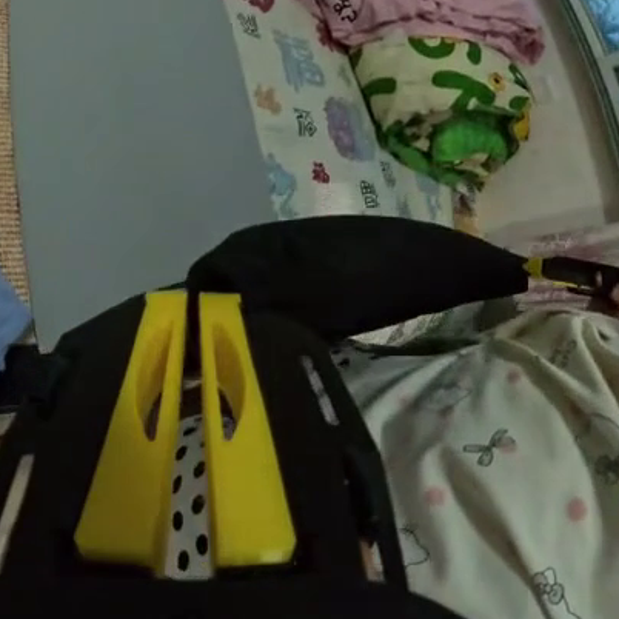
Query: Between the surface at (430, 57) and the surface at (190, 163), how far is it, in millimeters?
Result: 850 mm or so.
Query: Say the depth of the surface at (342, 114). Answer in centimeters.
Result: Looks like 112.1 cm.
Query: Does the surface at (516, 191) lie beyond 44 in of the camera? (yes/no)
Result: Yes.
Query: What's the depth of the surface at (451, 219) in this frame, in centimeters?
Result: Approximately 159.1 cm.
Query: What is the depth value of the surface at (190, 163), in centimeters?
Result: Around 73.6 cm.
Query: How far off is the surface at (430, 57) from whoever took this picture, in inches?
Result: It's 44.8 in away.
